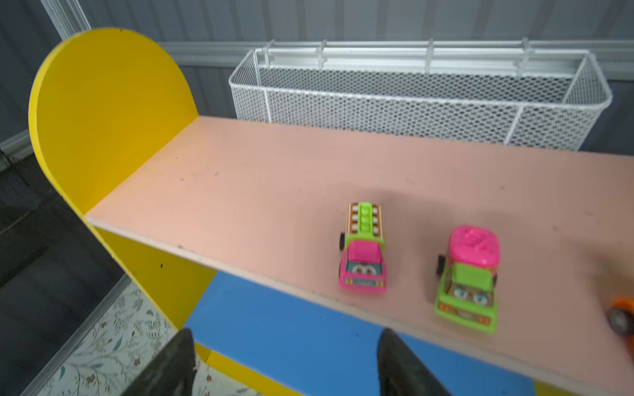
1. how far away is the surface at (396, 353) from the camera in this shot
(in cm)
~8.8 centimeters
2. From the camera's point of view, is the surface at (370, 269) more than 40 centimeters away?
no
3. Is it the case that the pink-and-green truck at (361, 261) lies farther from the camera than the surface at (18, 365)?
no
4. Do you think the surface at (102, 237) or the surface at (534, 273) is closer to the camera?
the surface at (534, 273)
